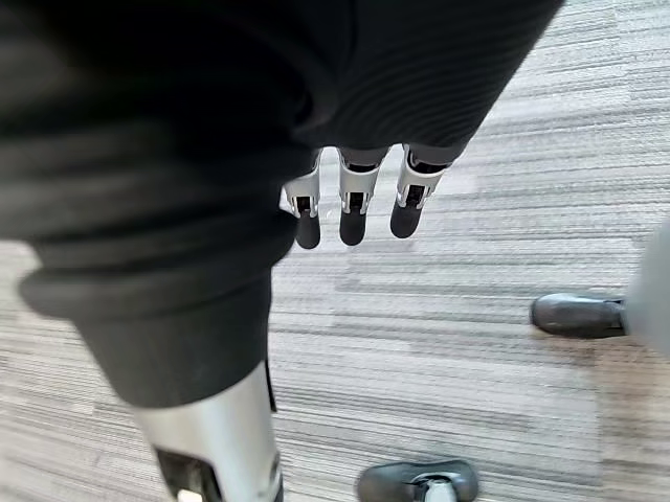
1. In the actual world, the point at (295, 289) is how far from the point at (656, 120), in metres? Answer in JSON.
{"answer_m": 0.66}
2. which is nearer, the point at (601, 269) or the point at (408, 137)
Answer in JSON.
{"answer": "point at (408, 137)"}
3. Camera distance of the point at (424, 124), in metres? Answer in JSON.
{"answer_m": 0.08}
